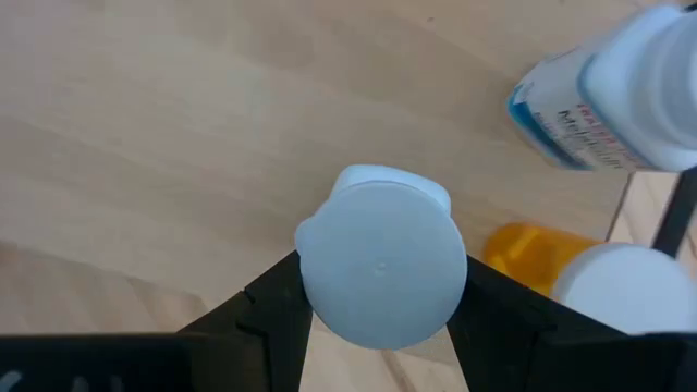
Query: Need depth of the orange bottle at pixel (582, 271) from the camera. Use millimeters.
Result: 110 mm
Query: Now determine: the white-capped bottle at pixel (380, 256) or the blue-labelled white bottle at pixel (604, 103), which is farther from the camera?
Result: The blue-labelled white bottle
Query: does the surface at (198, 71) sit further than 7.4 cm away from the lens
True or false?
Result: True
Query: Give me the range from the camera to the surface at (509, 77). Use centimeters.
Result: 16.8 cm
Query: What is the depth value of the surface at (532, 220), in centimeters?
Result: 17.5 cm
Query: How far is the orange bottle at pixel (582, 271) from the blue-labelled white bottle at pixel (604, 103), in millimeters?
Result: 54 mm
